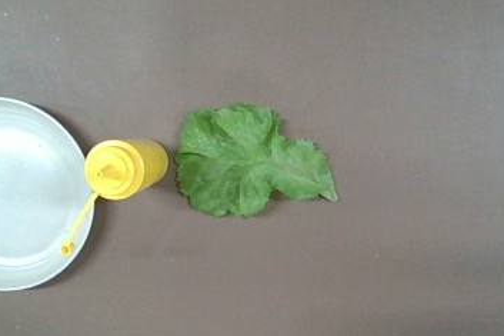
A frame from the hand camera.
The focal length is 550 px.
Can you confirm whether the green lettuce leaf is wider than 7.5 centimetres? Return JSON.
Answer: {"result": true}
With respect to the yellow squeeze bottle near (122, 168), what is the relative position of the green lettuce leaf near (236, 160) along the camera's left/right, up/down and forward/back axes? Measure in cm. Use signs: + is right and down and forward. Return JSON.
Answer: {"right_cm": 8.5, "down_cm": -1.6, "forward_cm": 12.7}
